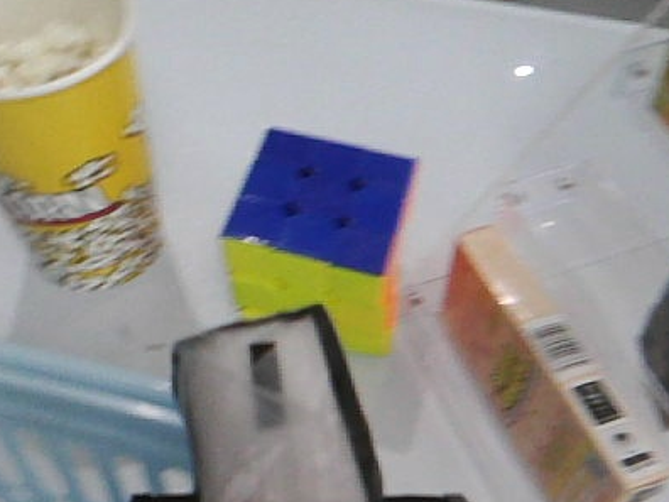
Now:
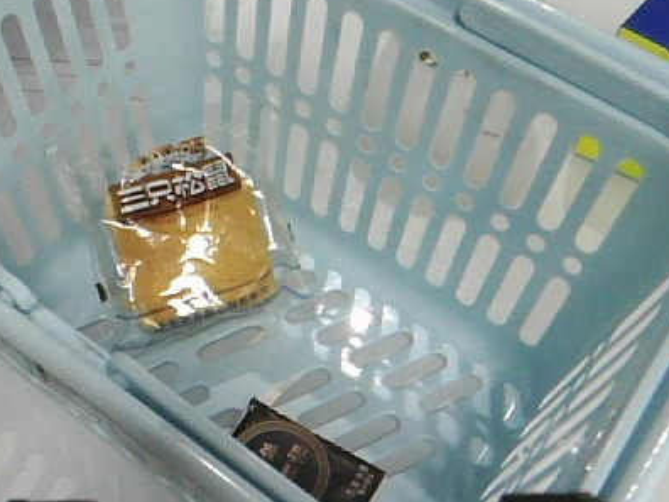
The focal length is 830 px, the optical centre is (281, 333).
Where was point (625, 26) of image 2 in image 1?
[223, 236]
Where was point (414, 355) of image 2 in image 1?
out of view
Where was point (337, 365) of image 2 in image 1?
out of view
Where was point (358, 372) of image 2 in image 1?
out of view
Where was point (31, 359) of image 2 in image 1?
out of view
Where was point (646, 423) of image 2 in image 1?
out of view
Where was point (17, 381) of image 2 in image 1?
out of view
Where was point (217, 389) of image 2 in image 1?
out of view
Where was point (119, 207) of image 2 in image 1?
out of view
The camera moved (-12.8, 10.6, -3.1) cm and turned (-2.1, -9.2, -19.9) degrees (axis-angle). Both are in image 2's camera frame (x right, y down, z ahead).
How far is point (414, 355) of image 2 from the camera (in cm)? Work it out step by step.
Same point in image 1: out of view, so can't triangulate
Depth: about 44.7 cm
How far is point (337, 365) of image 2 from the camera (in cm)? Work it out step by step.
Same point in image 1: out of view, so can't triangulate
Depth: about 44.1 cm
